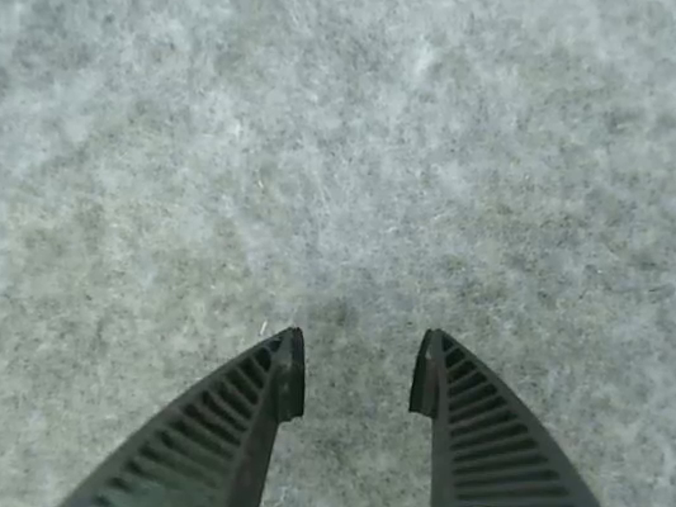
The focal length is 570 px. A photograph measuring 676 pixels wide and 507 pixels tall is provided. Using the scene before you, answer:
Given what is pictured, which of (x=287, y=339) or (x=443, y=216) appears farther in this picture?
(x=443, y=216)

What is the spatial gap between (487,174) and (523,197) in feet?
0.04

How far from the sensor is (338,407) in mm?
163

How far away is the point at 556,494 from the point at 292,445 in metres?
0.09

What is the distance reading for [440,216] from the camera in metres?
0.17

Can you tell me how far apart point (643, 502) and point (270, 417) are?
11.9 cm

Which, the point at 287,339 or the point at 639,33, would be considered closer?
the point at 287,339

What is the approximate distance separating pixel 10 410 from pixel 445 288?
12.5 cm

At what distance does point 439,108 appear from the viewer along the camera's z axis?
0.17 meters

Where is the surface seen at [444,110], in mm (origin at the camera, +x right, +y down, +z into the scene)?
(31, -41, 166)

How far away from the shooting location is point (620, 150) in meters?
0.17

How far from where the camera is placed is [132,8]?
0.16 m

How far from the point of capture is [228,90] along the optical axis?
0.16m

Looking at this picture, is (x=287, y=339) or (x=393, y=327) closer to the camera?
(x=287, y=339)

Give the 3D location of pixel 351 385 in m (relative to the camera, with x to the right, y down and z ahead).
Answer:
(0.004, 0.038, 0.164)

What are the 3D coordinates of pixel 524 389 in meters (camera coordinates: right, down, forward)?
(0.054, 0.040, 0.165)

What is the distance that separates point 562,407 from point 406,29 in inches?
4.65

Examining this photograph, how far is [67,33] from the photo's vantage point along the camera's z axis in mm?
160

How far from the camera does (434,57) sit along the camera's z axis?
166 millimetres

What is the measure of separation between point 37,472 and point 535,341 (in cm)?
14.4

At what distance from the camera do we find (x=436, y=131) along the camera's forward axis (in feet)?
0.55
